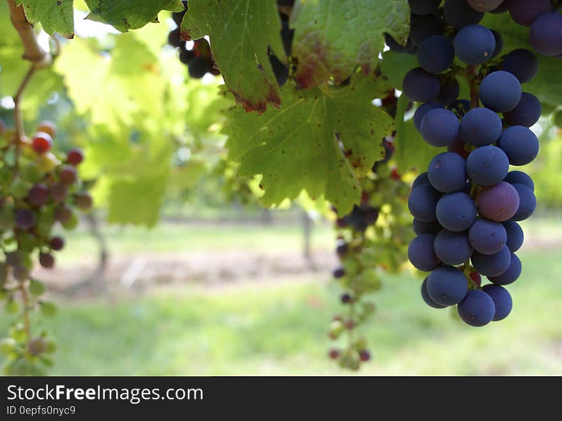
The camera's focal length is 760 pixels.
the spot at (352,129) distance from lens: 31.7 centimeters
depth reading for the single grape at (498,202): 25.4 centimeters
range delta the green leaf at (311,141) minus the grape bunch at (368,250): -15.7 centimeters
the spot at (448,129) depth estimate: 26.3 centimeters
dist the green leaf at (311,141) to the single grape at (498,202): 10.1 centimeters
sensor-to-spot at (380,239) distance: 48.7 centimeters
